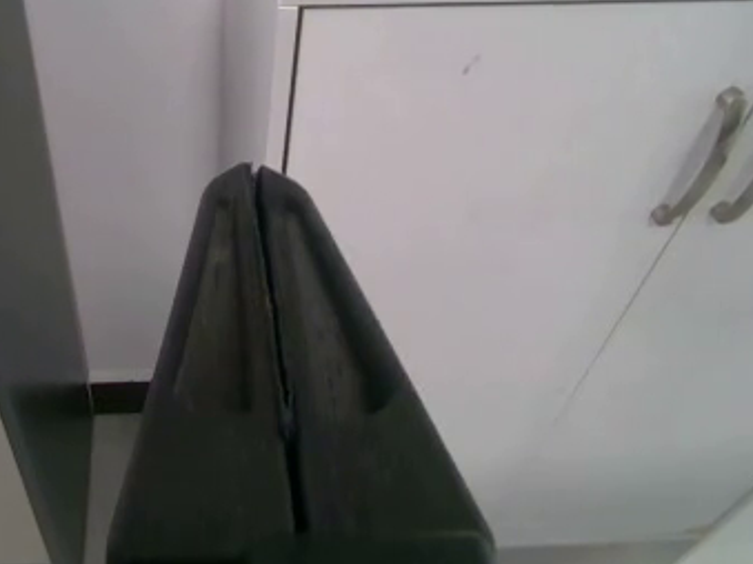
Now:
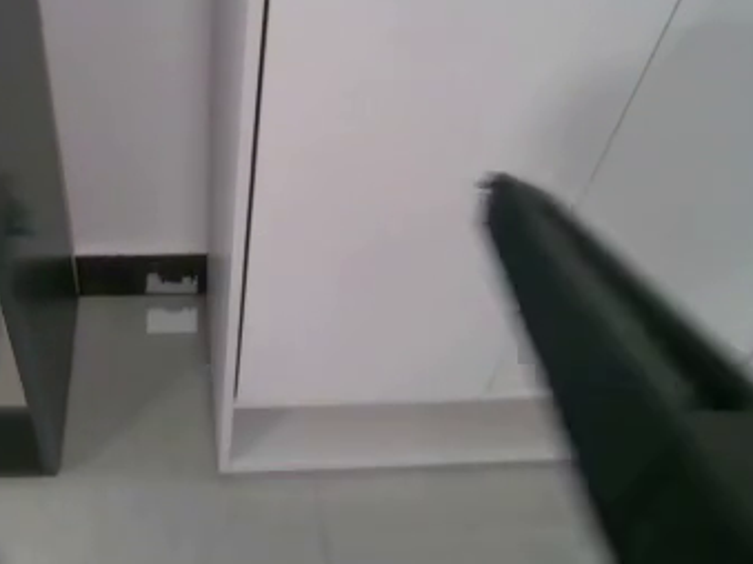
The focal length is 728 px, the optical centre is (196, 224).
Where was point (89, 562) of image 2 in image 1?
out of view
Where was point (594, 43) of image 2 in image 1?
[567, 312]
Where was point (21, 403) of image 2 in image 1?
[47, 562]
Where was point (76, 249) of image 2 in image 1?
[91, 375]
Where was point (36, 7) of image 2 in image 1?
[53, 194]
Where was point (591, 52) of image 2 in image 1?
[565, 318]
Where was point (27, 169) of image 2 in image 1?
[49, 352]
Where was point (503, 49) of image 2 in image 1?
[485, 320]
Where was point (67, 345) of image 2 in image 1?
[85, 478]
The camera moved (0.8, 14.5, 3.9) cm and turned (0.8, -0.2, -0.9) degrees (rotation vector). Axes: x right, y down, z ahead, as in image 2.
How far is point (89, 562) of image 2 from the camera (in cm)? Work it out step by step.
In image 1: out of view, so can't triangulate
Estimated depth ≈ 56.3 cm
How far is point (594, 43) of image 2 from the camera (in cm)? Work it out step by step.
In image 1: (567, 312)
Lens distortion: small
With the camera's turn undone = (567, 312) rotated by (-0.8, 0.2, 0.9) degrees = (569, 328)
Parallax in y = 328 − 43 = 285 px
Pixels from centre = 328 − 224 = 104 px
Depth = (focal length × move down − pixels from centre × move ahead) / parallax = (728 × 14.5 − 104 × 3.9) / 285 = (10556 − 405.6) / 285 = 10150.4 / 285 = 35.6 cm
